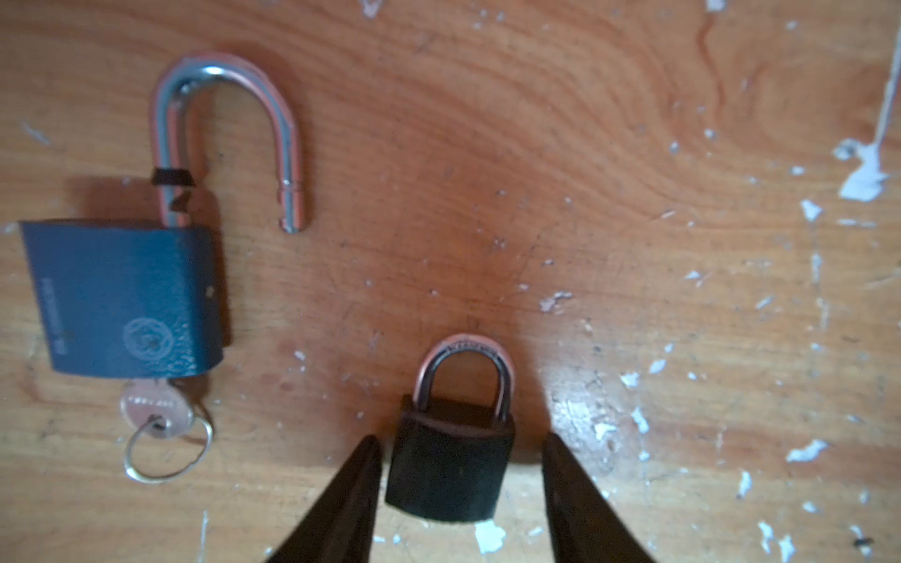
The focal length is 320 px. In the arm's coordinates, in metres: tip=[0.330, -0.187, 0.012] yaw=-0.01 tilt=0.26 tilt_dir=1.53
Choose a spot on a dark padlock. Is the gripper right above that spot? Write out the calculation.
Dark padlock: pixel (455, 438)
Going straight down, the gripper lands at: (455, 453)
Gap right in the picture ≈ 0.000 m
Gap up in the picture ≈ 0.014 m
Picture right, in the arm's axes = (cos(yaw), sin(yaw)) = (cos(-0.01), sin(-0.01)) = (1.000, -0.010)
Picture up, in the arm's axes = (-sin(yaw), cos(yaw)) = (0.010, 1.000)
Move = gap right × picture right + gap up × picture up = 0.000 × (1.000, -0.010) + 0.014 × (0.010, 1.000) = (0.000, 0.014) m
Goal = tip + move = (0.330, -0.187) + (0.000, 0.014) = (0.330, -0.173) m
Distance to move = √(0.000² + 0.014²) = 0.014 m
Lined up (within 0.02 m)? 0.014 < 0.02, so yes
